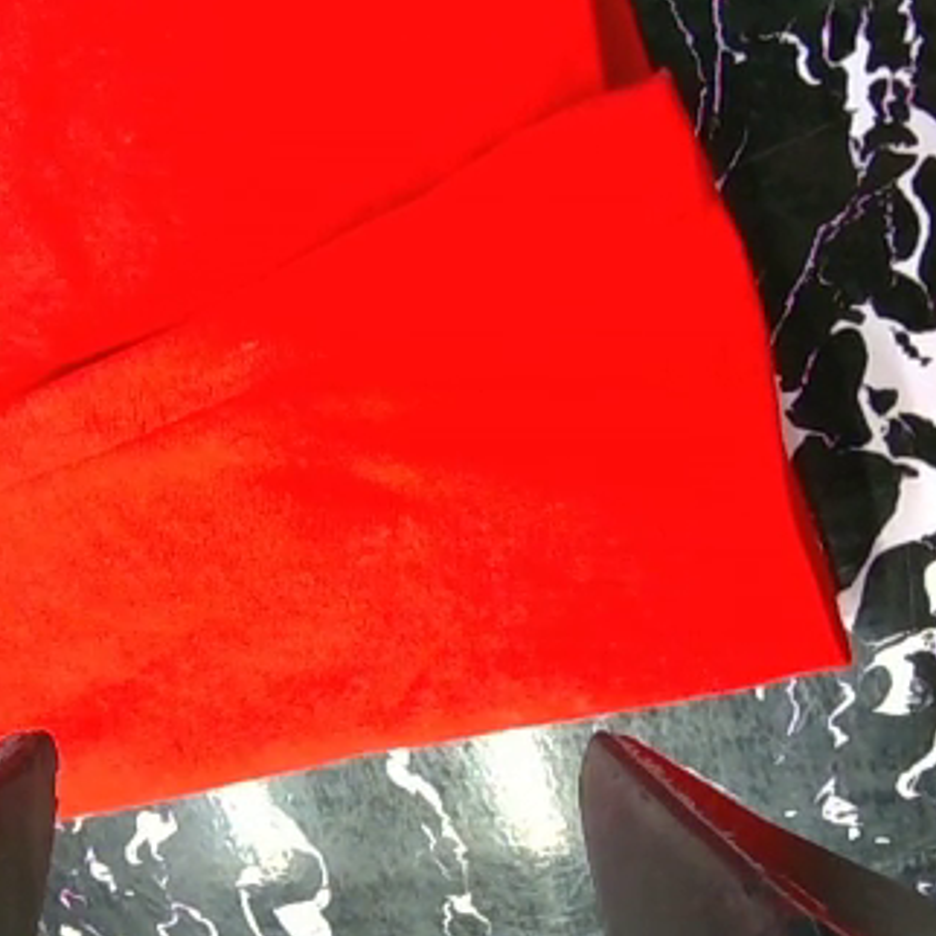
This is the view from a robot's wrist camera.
Would the red cloth at [178, 335] remain out ahead of the end effector after it moves 22 centimetres forward? Return a boolean.
False

What lateral offset separates the red cloth at [178, 335] from the gripper's fingertips in centimeters? Positive means right.
-2.8

